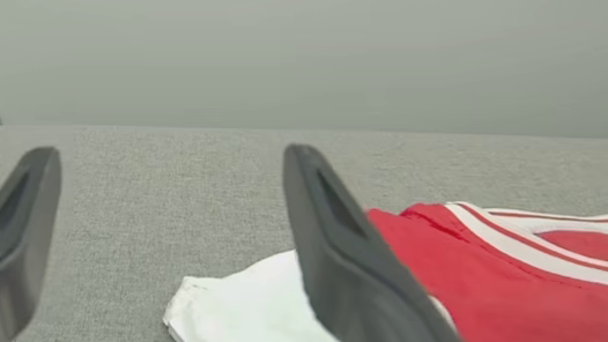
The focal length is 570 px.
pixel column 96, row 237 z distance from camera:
29.9 cm
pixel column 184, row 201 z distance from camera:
33.8 cm
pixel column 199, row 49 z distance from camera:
61.0 cm
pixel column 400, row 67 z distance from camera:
64.7 cm
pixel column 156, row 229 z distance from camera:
31.1 cm
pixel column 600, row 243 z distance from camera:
35.0 cm
